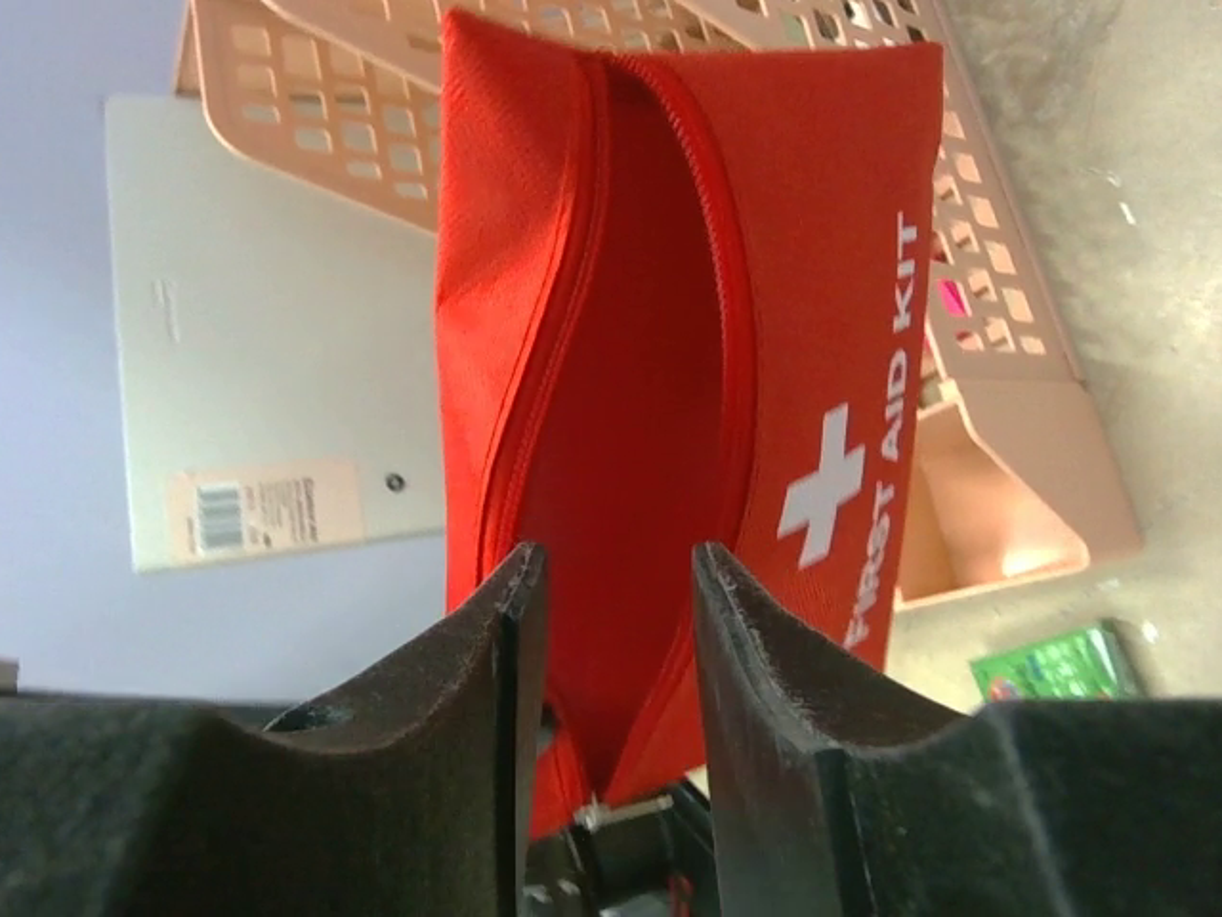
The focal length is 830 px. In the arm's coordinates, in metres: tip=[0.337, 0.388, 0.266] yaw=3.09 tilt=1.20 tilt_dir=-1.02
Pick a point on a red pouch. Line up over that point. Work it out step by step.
Red pouch: at (688, 191)
Spot straight below the gripper: (1207, 507)
Offset right in the image ≈ 0.003 m
Offset up in the image ≈ 0.067 m
Image right, in the arm's axes = (cos(yaw), sin(yaw)) = (cos(3.09), sin(3.09)) = (-0.999, 0.052)
Image up, in the arm's axes = (-sin(yaw), cos(yaw)) = (-0.052, -0.999)
Move = offset right × image right + offset up × image up = 0.003 × (-0.999, 0.052) + 0.067 × (-0.052, -0.999) = (-0.006, -0.067) m
New position = tip + move = (0.337, 0.388) + (-0.006, -0.067) = (0.331, 0.321) m
Distance to move = √((-0.006)² + (-0.067)²) = 0.067 m
Lined up before the move (within 0.02 m)? 0.067 ≥ 0.02, so no
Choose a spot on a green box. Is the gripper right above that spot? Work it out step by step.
Green box: at (1075, 663)
Spot straight below the gripper: (1207, 507)
Offset right in the image ≈ -0.037 m
Offset up in the image ≈ -0.060 m
Image right, in the arm's axes = (cos(yaw), sin(yaw)) = (cos(3.09), sin(3.09)) = (-0.999, 0.052)
Image up, in the arm's axes = (-sin(yaw), cos(yaw)) = (-0.052, -0.999)
Move = offset right × image right + offset up × image up = -0.037 × (-0.999, 0.052) + (-0.060) × (-0.052, -0.999) = (0.040, 0.058) m
New position = tip + move = (0.337, 0.388) + (0.040, 0.058) = (0.377, 0.446) m
Distance to move = √(0.040² + 0.058²) = 0.070 m
Lined up (within 0.02 m)? 0.070 ≥ 0.02, so no
